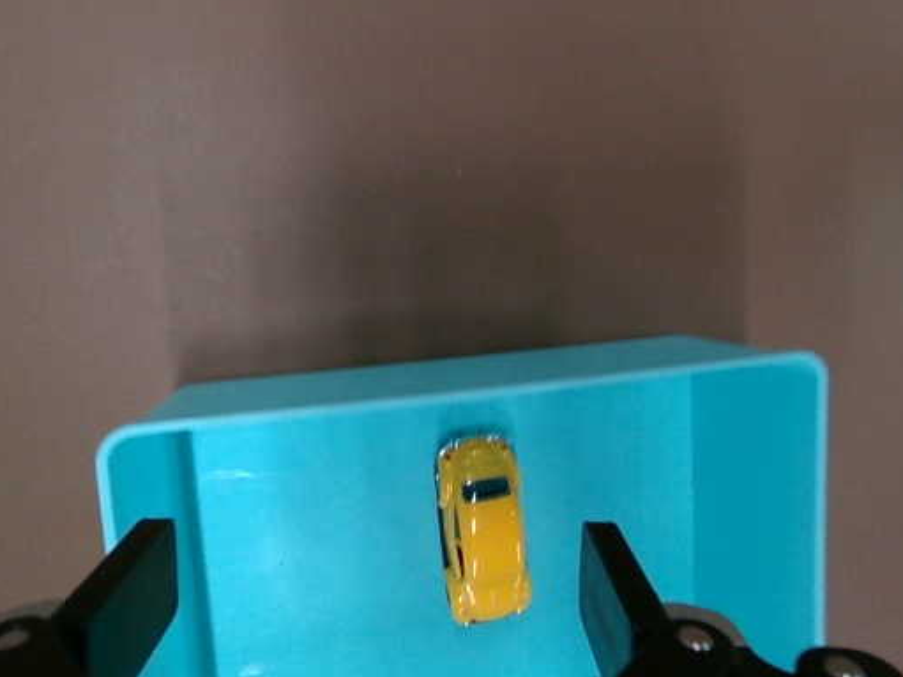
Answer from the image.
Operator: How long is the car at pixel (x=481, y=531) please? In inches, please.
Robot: approx. 4 in
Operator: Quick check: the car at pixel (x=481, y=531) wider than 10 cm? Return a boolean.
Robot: false
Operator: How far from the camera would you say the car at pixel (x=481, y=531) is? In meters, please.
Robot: approx. 0.36 m
